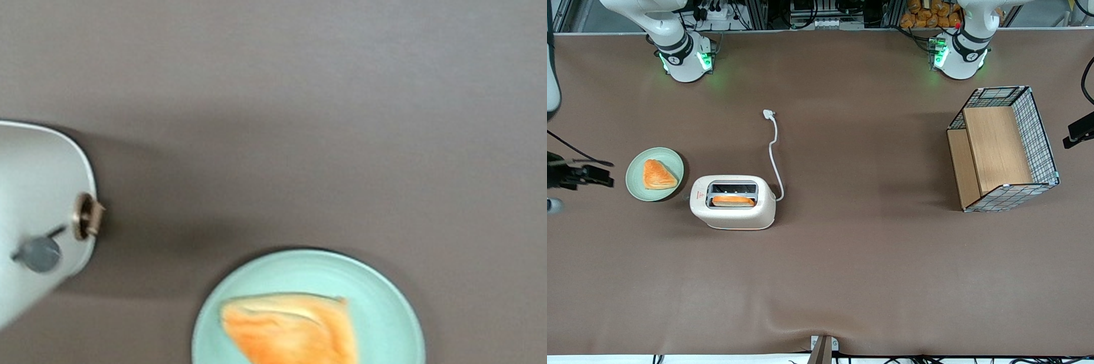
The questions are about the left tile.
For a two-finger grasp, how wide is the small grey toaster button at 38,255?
Just about 2.5 cm.
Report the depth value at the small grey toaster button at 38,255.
Its depth is about 34.7 cm.
